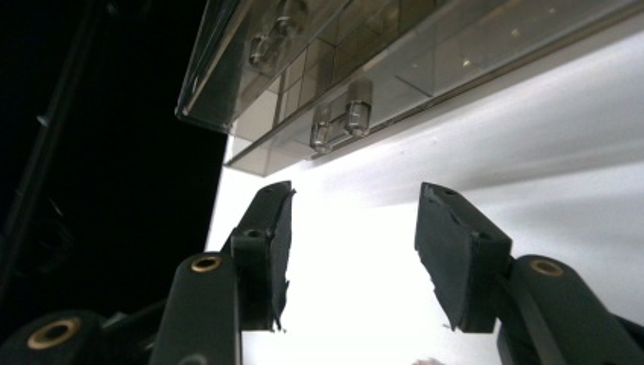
point (590, 93) vs point (113, 120) closest	point (590, 93)
estimated depth of point (573, 311)	5.3 cm
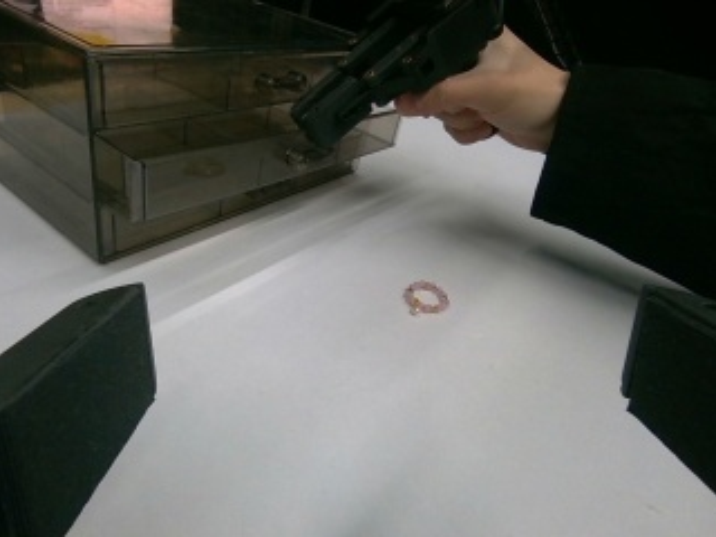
point (300, 394) vs point (97, 432) closest	point (97, 432)
estimated depth of point (193, 251)	27.6 cm
